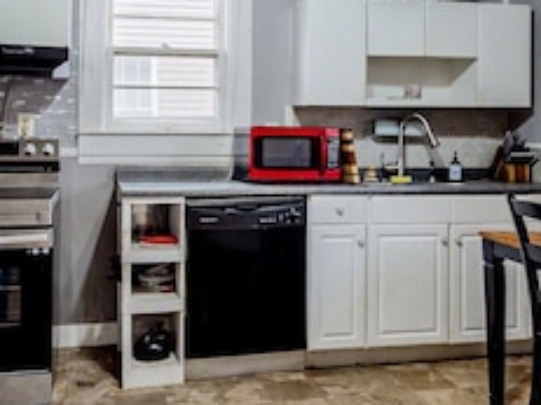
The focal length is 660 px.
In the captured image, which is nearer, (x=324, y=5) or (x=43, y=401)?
(x=43, y=401)

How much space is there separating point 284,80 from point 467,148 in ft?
4.25

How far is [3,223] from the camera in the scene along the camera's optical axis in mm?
2905

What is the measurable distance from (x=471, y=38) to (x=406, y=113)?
60cm

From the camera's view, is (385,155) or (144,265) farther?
(385,155)

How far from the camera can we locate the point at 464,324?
3797mm

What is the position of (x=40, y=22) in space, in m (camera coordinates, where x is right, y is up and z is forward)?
(-1.20, 0.94, 3.27)

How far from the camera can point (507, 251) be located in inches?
117

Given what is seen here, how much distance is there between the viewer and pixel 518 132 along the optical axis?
4349 mm

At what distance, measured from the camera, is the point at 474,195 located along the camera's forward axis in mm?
3712

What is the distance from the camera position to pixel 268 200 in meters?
3.43

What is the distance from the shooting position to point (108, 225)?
381cm

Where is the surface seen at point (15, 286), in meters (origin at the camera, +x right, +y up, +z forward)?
(-1.17, -0.37, 3.00)

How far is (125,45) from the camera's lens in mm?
3730

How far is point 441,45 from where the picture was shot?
3.98m

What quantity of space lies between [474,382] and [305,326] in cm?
88

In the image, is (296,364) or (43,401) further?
(296,364)

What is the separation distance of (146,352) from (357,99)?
1.85 metres

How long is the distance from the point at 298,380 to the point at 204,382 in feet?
1.58

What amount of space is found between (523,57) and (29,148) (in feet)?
9.85

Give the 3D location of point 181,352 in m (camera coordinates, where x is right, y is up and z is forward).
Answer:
(-0.46, -0.74, 3.40)
